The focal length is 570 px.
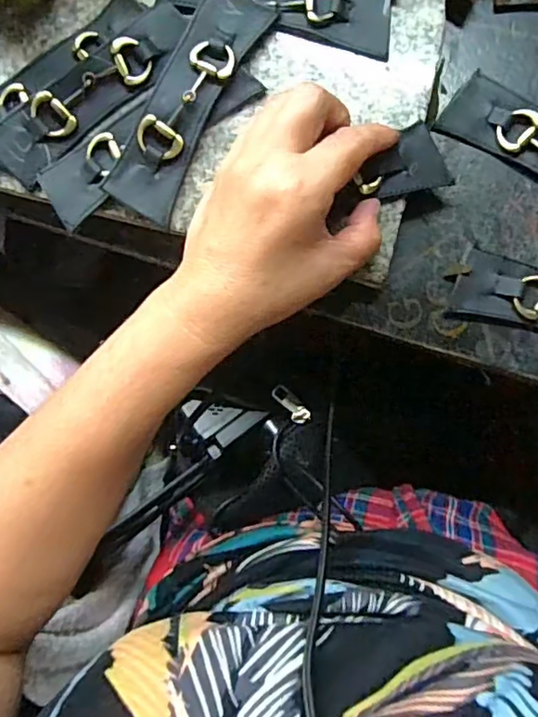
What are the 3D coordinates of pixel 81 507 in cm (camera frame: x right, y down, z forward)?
(-9.2, 7.1, 29.8)

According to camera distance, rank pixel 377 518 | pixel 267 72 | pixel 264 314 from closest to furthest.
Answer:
pixel 264 314
pixel 267 72
pixel 377 518

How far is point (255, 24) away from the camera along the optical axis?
29.7 centimetres

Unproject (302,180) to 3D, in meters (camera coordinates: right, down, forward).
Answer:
(0.015, -0.081, 0.247)

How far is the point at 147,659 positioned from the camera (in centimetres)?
27.1

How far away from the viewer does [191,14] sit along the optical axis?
29.5 cm

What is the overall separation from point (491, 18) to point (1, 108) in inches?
11.51

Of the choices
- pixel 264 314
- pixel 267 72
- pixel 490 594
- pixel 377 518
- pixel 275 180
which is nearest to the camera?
pixel 275 180

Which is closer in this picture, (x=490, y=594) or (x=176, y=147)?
(x=176, y=147)

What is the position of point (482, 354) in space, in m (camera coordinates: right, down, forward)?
(0.119, -0.004, 0.320)

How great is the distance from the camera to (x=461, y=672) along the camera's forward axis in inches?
10.33

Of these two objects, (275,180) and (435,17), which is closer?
(275,180)

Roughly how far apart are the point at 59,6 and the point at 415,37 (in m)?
0.21

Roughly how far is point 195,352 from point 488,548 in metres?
0.27

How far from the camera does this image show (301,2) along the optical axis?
29.6 cm

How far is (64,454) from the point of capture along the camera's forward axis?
0.925 ft

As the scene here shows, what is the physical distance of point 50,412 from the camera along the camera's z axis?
29.5 cm

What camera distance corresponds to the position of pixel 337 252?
0.909ft

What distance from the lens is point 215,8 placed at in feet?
0.97

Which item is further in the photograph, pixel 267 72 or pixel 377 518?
pixel 377 518

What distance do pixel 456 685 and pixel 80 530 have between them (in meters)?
0.18

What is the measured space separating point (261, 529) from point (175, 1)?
1.135 ft

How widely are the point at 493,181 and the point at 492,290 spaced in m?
0.06
